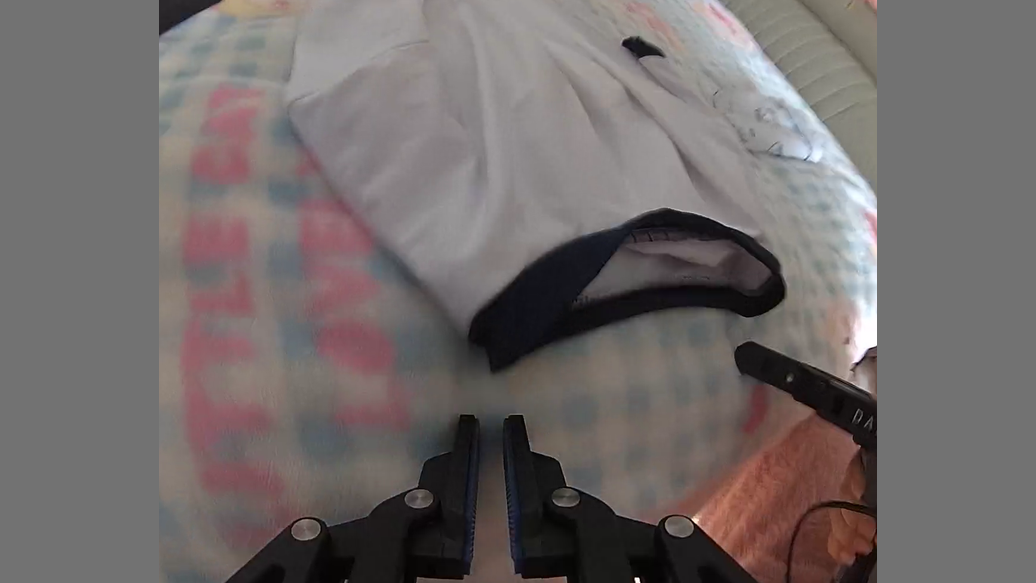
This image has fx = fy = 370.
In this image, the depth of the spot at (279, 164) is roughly 12.5 cm.
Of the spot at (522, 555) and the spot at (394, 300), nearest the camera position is the spot at (522, 555).
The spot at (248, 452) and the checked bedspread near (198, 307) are 5.2 cm apart.
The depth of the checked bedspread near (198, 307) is 8.9 cm.
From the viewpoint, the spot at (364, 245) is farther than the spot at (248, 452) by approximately 4.8 cm.
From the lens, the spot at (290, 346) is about 10.3 cm away.
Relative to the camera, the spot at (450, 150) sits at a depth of 15.6 cm.
